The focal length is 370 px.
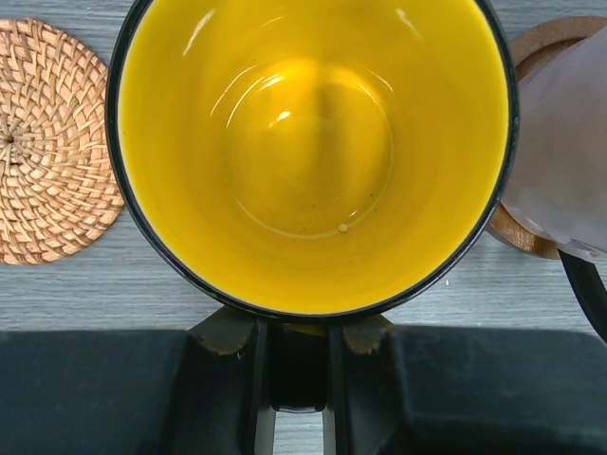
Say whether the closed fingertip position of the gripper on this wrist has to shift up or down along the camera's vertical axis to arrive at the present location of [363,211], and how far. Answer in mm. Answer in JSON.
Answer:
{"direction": "up", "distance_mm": 24}

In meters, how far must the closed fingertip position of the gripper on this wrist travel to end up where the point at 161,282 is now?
0.070

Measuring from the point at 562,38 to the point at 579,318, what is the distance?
134 mm

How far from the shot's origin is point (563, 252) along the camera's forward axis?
15.8cm

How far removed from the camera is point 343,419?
2.74 inches

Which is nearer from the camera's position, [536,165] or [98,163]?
[536,165]

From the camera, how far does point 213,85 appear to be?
0.384ft

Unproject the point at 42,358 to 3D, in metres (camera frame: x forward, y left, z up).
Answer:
(0.032, 0.023, -0.011)

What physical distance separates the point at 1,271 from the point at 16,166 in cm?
5.0

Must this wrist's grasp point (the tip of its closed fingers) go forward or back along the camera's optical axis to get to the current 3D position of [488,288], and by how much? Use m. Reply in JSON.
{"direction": "forward", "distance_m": 0.033}

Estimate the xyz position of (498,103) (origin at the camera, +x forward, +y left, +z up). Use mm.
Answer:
(83, -44, 28)

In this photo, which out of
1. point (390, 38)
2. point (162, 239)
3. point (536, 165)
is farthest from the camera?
point (536, 165)

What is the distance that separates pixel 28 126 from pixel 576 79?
0.210 meters

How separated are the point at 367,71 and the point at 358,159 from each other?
0.108ft

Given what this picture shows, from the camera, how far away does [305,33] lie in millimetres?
117

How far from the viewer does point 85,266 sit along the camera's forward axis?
0.172m

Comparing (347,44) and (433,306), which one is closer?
(347,44)

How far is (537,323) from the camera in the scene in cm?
18.5

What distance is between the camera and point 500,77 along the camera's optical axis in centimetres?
8.2

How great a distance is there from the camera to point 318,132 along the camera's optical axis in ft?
0.480

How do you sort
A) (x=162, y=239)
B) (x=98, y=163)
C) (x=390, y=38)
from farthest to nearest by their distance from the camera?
(x=98, y=163) > (x=390, y=38) > (x=162, y=239)

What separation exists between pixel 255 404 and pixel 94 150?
138 mm

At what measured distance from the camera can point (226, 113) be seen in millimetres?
134

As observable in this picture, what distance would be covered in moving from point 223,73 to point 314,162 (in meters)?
0.049

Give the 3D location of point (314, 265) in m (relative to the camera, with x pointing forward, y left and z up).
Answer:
(0.112, -0.003, -0.011)

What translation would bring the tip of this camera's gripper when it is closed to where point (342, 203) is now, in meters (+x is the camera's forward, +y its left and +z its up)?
(0.001, -0.018, 0.027)

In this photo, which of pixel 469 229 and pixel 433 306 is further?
pixel 433 306
